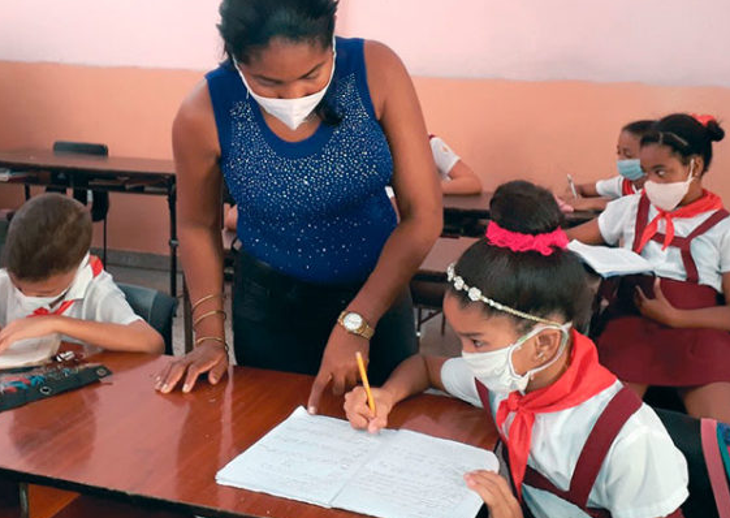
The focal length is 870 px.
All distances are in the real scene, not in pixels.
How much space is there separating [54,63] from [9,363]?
440cm

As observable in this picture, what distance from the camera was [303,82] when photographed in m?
1.28

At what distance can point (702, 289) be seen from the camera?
2445 millimetres

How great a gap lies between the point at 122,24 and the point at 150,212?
1157mm

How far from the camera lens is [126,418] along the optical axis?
4.18ft

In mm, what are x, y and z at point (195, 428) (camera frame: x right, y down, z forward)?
(-244, 245, 1247)

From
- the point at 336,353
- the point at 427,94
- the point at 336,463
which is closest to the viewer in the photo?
the point at 336,463

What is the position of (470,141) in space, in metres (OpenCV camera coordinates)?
(0.56, -0.63, 4.68)

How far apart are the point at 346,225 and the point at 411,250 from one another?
13 centimetres

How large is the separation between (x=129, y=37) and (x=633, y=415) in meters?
4.71

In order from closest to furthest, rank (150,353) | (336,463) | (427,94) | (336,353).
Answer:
(336,463), (336,353), (150,353), (427,94)

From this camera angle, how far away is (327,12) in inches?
48.7

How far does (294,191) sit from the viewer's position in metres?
1.43

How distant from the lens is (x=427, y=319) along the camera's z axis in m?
3.96

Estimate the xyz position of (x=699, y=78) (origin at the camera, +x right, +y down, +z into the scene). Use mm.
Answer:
(1628, -878, 4289)

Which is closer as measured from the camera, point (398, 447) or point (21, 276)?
point (398, 447)

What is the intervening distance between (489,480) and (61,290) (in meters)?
0.99

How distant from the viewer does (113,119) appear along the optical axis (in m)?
5.37

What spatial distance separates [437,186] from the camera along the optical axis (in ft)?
4.91

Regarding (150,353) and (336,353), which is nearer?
(336,353)

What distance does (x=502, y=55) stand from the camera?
456 cm

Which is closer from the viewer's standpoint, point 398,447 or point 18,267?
point 398,447

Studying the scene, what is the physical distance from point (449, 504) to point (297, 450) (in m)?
0.24
